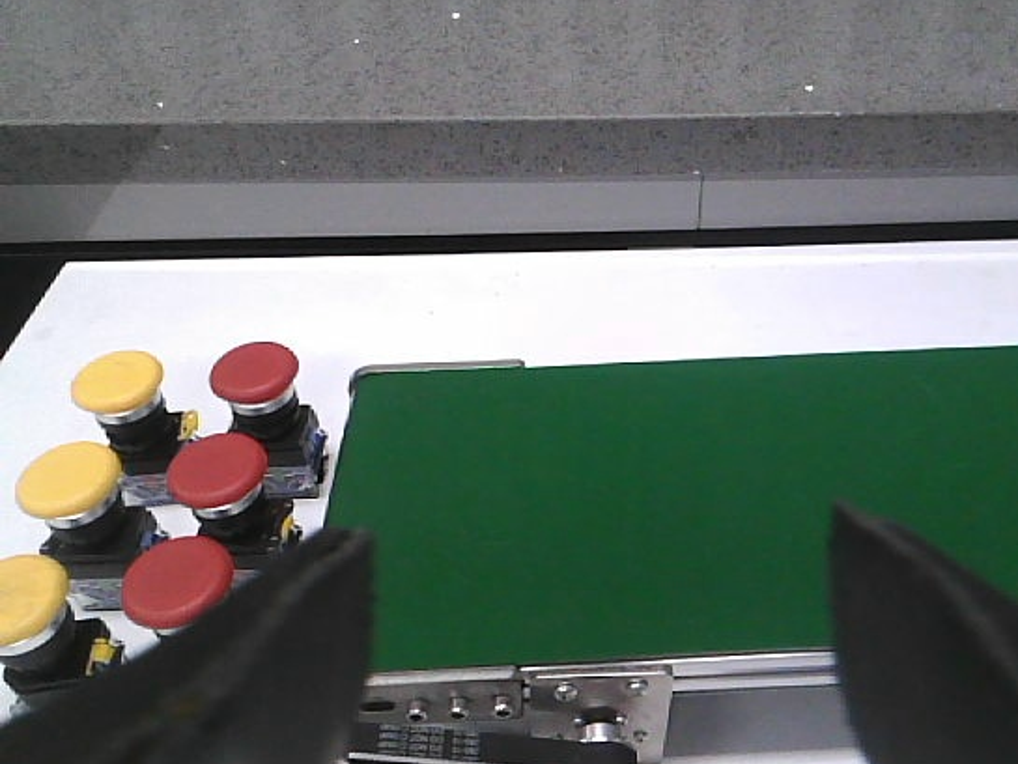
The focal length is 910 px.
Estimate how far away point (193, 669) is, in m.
0.075
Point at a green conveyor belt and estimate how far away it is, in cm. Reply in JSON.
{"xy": [611, 512], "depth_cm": 35.7}
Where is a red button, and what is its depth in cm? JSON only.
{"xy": [180, 578], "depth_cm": 33.2}
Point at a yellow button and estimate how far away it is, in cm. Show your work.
Position in the image: (118, 382)
Opposite edges: (73, 382), (161, 382)
Size in the image = 161 − 73 = 88 px
Real size ≈ 3.7 cm
Depth = focal length × real size ÷ size in the image = 910 × 3.7 ÷ 88 = 38.3 cm
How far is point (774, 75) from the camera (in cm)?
57.3
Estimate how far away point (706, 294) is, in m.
0.566
